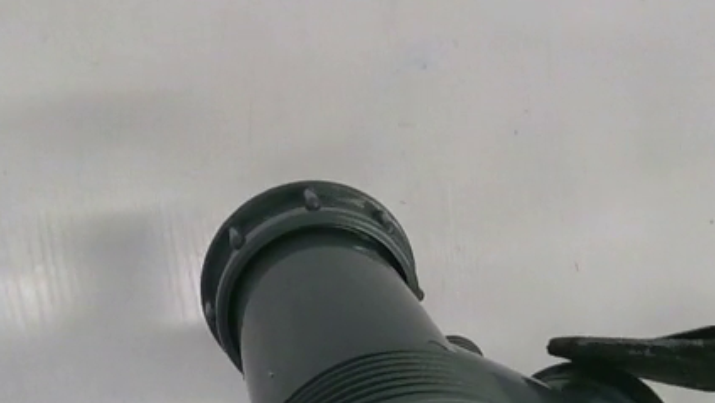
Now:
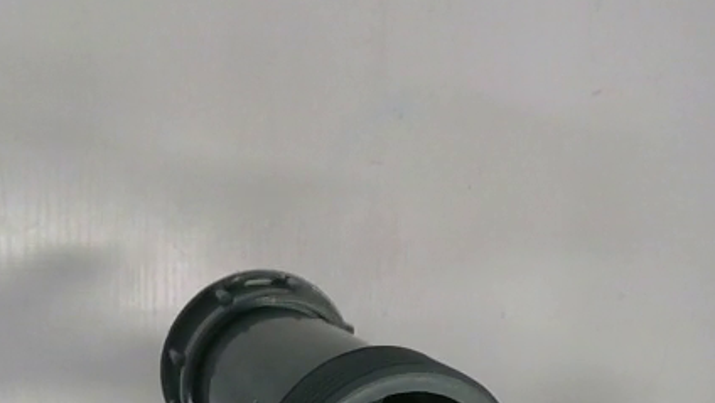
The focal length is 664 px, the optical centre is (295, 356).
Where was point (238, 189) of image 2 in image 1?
[255, 181]
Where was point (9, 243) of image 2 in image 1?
[16, 286]
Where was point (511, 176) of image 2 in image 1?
[561, 107]
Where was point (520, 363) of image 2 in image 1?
[605, 314]
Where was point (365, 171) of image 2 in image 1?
[393, 134]
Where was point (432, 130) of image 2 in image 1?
[461, 74]
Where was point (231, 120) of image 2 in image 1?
[234, 106]
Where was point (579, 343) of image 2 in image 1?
[669, 280]
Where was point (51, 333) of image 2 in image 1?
[79, 373]
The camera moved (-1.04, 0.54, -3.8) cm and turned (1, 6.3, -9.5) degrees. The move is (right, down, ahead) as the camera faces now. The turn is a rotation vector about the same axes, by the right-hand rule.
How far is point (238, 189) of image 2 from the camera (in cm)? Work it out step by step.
Match in image 1: (255, 181)
Lens distortion: small
With the camera's turn undone = (255, 181) rotated by (-1, -6.3, 9.5) degrees = (210, 181)
Disparity in x = 210 − 238 = -28 px
Pixels from centre = 210 − 295 = -85 px
Depth = (focal length × move right − pixels from centre × move ahead) / disparity = (664 × (-1.04) − (-85) × (-3.8)) / (-28) = (-690.56 − 323) / (-28) = -1013.56 / (-28) = 36.2 cm
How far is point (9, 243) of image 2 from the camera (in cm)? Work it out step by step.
Match in image 1: (16, 286)
Lens distortion: small
With the camera's turn undone = (16, 286) rotated by (-1, -6.3, 9.5) degrees = (-58, 241)
Disparity in x = -58 − 9 = -67 px
Pixels from centre = -58 − 295 = -353 px
Depth = (focal length × move right − pixels from centre × move ahead) / disparity = (664 × (-1.04) − (-353) × (-3.8)) / (-67) = (-690.56 − 1341.4) / (-67) = -2031.96 / (-67) = 30.3 cm
